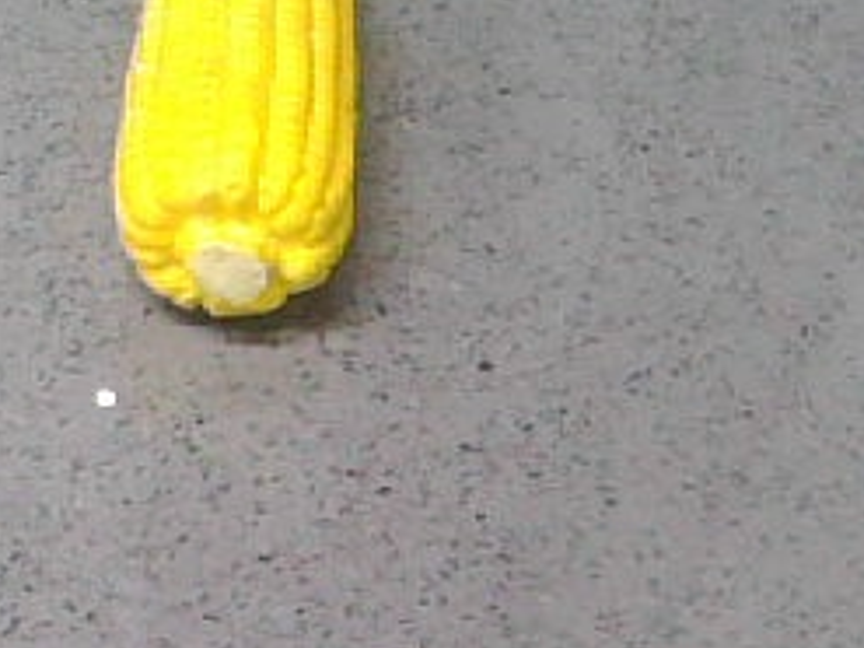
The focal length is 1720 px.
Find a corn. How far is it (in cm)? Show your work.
Position in the image: (239, 141)
Opposite edges: (134, 49), (355, 49)
Apparent size = 355 − 134 = 221 px
True size ≈ 4.9 cm
Distance = focal length × true size / apparent size = 1720 × 4.9 / 221 = 38.1 cm
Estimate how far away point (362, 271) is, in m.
0.389
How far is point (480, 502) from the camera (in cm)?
35.0
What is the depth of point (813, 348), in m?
0.379
